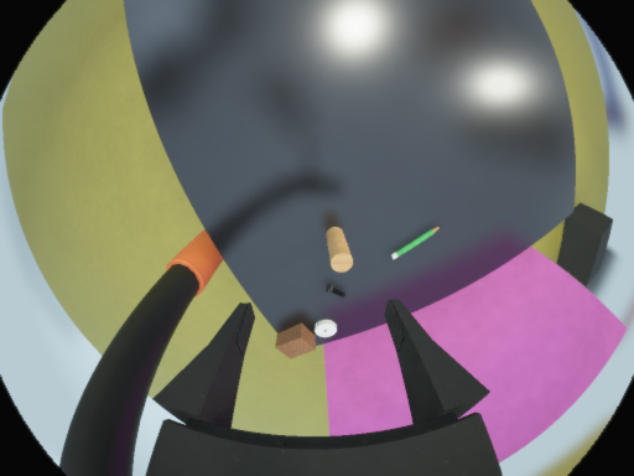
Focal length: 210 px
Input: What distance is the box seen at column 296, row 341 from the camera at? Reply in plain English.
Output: Somewhere near 39.8 centimeters.
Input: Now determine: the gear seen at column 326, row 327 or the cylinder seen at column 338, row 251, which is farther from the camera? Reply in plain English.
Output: The more distant is the gear.
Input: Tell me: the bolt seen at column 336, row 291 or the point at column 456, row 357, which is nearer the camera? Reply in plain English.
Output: The bolt seen at column 336, row 291, by the look of it.
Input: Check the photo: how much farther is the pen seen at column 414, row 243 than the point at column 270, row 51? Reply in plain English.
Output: About 12.3 centimeters further away.
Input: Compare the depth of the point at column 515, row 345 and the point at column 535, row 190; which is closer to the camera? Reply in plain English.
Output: Going with the point at column 535, row 190.
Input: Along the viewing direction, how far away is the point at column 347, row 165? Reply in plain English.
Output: 30.5 centimeters.
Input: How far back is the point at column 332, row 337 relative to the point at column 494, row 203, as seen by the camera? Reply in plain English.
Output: Around 12.3 centimeters deeper.
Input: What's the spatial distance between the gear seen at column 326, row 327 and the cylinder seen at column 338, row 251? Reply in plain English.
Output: Looks like 23.1 centimeters.
